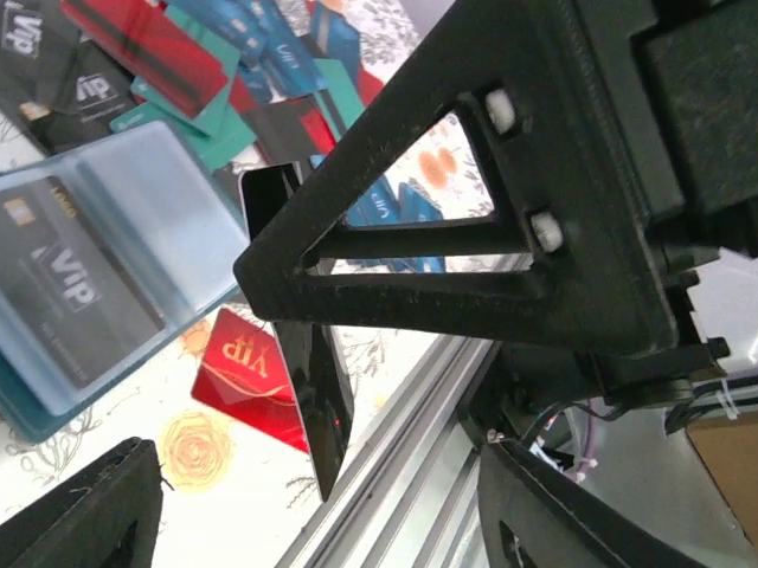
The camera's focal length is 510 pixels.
Hit the teal card located at column 207, row 121 from its right side, as seen in the image: would it move toward the picture's middle? -> no
From the camera's perspective, should a hand pushing the teal card located at column 207, row 121 sideways toward the gripper start on its left or right side? -> left
If the true camera distance of the black VIP card located at column 29, row 236 were mistakenly recorded as the distance of the teal card located at column 207, row 121, would the recorded value for the teal card located at column 207, row 121 be too low or too high? -> too low
If a fog effect that thickens with distance were added to this image, which of the teal card located at column 207, row 121 or the black VIP card located at column 29, row 236 would stay more clearly visible? -> the black VIP card
A graduated filter darkens the photo progressively toward its bottom edge. Which of the black VIP card located at column 29, row 236 or the teal card located at column 207, row 121 gets darkened more? -> the black VIP card
